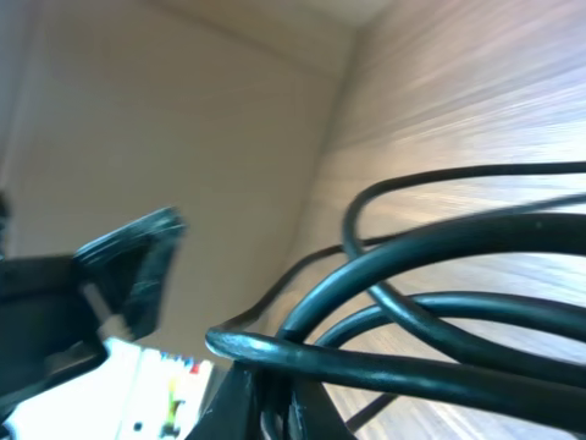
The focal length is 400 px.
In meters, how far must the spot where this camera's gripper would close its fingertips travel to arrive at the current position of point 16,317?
0.161

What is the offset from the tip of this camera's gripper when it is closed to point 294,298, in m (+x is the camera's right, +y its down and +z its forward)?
(0.007, 0.111, 0.642)

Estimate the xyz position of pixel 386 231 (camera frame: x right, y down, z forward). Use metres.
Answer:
(0.115, 0.014, 0.497)

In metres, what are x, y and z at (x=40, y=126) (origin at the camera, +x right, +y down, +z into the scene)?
(-0.495, -0.183, 0.748)

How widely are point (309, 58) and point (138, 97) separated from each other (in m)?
0.355

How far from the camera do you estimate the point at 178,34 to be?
2.510 feet

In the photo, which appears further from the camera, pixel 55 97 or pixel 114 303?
pixel 55 97

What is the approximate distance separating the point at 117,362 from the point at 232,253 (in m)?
1.472

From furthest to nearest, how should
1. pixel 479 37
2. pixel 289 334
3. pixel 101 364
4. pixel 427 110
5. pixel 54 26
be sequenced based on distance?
1. pixel 54 26
2. pixel 427 110
3. pixel 479 37
4. pixel 101 364
5. pixel 289 334

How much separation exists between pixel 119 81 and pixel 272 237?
0.439 metres

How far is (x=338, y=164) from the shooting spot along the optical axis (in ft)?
2.376

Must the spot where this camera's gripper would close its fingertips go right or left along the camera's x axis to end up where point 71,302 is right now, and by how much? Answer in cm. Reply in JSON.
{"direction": "left", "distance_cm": 12.2}

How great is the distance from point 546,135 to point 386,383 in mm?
321

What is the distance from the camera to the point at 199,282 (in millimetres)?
826

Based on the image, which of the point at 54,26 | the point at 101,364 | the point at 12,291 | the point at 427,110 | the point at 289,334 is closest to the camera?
the point at 289,334

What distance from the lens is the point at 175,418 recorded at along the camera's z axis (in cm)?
198.8

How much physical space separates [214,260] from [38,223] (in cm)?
36.0

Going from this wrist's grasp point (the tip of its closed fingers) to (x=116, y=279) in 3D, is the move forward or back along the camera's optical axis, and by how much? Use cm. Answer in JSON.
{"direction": "forward", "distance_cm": 13.1}

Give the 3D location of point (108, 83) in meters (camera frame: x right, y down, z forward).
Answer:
(-0.364, -0.267, 0.756)

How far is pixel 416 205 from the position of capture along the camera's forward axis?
1.484 ft

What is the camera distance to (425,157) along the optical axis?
1.515 ft

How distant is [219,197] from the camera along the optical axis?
2.670 feet

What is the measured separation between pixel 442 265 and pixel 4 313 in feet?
1.129

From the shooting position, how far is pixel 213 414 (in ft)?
0.199

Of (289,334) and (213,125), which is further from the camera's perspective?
(213,125)

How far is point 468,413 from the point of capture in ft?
0.999

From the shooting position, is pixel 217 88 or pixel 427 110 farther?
pixel 217 88
